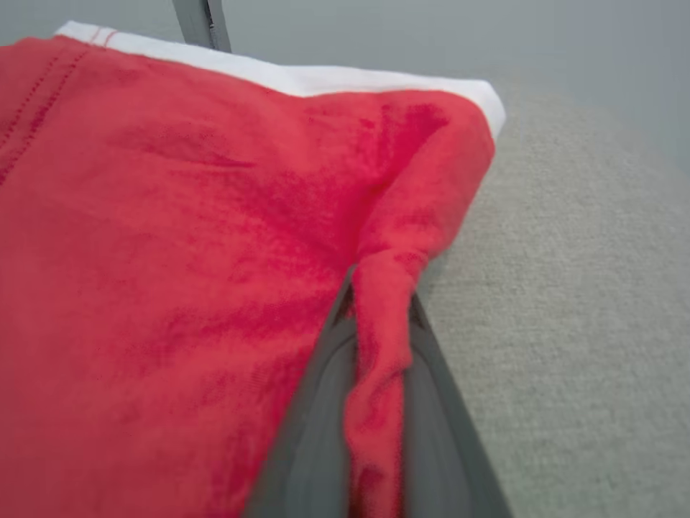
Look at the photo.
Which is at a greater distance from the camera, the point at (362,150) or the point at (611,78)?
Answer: Farther: the point at (611,78)
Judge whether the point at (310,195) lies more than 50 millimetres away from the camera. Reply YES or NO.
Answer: YES
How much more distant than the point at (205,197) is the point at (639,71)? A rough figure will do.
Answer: That's about 377 millimetres.
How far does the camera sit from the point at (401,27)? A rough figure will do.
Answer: Depth: 480 millimetres.
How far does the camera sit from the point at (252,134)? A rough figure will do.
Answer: Depth: 117 millimetres.
